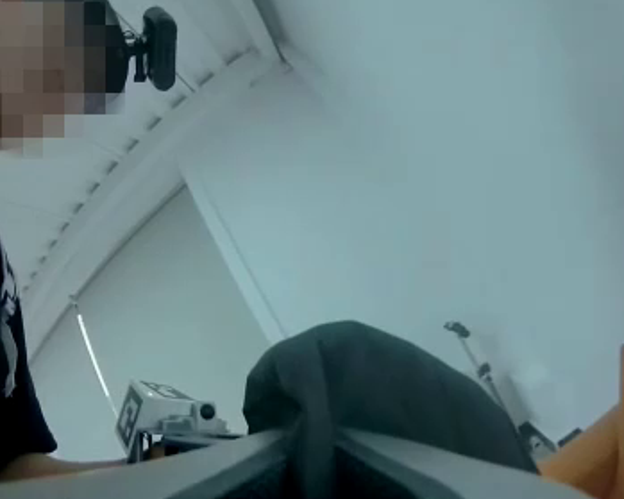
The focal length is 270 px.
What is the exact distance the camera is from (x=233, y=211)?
1.589 metres

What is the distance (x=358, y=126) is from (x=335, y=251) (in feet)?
2.311

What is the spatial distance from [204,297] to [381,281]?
1.149m

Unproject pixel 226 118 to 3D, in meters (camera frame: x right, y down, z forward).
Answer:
(-0.569, -0.889, 1.747)

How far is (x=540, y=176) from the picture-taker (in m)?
0.531

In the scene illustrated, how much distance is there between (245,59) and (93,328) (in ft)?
8.053

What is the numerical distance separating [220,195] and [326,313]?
0.958m

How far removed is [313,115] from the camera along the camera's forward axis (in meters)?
1.585

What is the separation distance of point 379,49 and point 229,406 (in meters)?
1.999

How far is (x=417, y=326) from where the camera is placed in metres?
1.221

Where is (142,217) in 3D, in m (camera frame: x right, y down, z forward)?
(-1.346, -0.291, 1.988)

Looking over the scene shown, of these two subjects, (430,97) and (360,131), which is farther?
(360,131)

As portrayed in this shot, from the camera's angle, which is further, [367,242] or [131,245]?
[131,245]

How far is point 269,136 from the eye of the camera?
1.635 m

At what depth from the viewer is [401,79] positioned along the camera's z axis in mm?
865

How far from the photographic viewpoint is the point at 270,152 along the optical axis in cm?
160.7

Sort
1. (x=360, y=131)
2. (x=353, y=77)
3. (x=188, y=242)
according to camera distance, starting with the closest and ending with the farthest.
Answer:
(x=353, y=77) < (x=360, y=131) < (x=188, y=242)

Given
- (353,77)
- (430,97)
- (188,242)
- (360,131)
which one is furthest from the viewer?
(188,242)

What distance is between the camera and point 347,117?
150.2cm

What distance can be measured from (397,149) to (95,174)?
207.6 centimetres

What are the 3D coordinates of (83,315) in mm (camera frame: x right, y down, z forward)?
(-2109, 529, 2013)

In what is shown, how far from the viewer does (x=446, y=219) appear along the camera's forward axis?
44.68 inches

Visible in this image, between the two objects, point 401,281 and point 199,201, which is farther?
point 199,201
